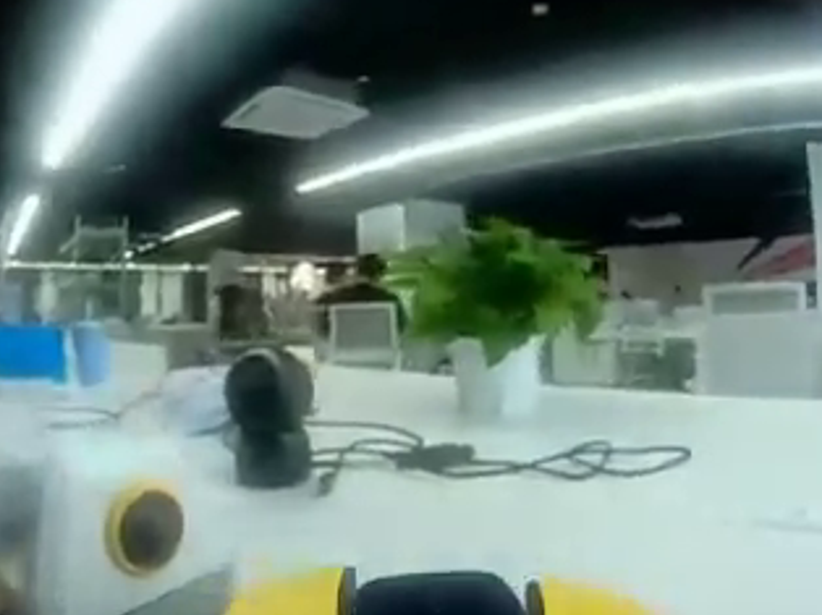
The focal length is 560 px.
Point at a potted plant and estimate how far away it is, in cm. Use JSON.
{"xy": [496, 289], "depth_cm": 82.4}
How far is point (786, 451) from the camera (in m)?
0.591
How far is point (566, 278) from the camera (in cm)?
82.7
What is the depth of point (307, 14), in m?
2.827
